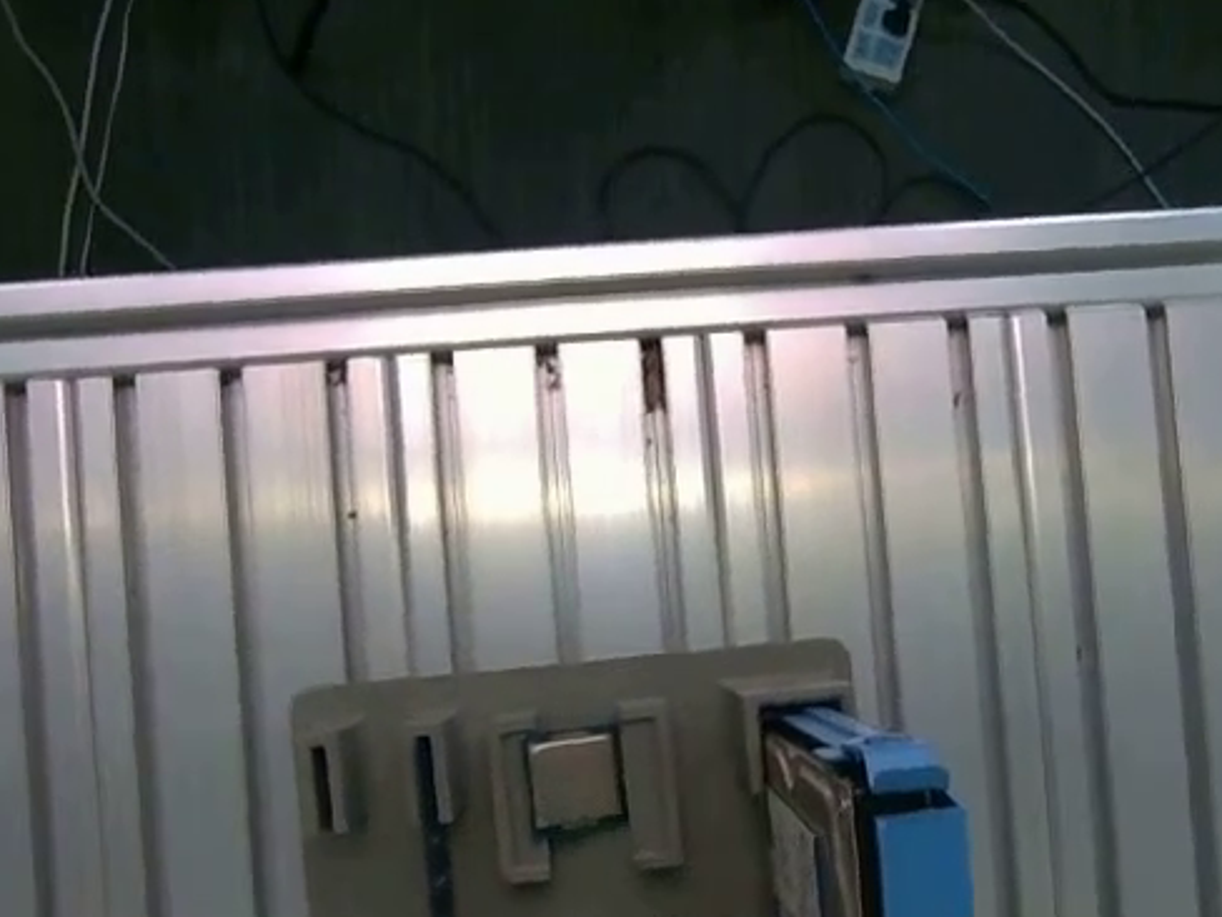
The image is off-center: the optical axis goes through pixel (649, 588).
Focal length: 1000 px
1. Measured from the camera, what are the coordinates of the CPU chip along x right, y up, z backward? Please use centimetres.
[-2.4, -6.9, -35.6]
